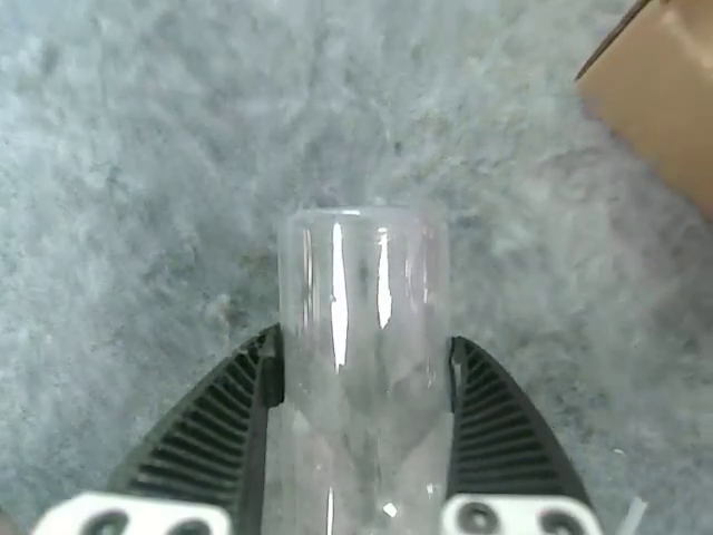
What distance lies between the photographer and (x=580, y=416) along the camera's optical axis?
0.15 m

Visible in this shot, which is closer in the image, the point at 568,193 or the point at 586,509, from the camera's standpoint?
the point at 586,509

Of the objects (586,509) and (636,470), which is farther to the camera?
(636,470)

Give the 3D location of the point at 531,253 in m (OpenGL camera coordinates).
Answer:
(0.051, 0.005, -0.156)

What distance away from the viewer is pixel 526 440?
0.09m

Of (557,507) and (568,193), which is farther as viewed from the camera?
(568,193)

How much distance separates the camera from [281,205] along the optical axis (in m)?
0.16

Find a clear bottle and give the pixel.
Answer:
[363, 285]

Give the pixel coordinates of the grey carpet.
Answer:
[133, 133]

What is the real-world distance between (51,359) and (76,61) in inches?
3.92

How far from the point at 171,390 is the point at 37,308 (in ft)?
0.18

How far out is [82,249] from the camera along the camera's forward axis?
16.7cm

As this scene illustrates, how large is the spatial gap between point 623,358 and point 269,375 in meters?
0.11

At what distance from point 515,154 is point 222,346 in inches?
4.37

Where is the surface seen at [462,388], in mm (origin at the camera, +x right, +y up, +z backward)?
(22, -27, -112)

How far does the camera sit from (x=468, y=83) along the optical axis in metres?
0.16

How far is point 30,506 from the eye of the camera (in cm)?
16.6

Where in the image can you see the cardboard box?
[664,89]

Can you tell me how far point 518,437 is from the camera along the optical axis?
0.10 meters

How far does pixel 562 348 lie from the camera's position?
153 millimetres
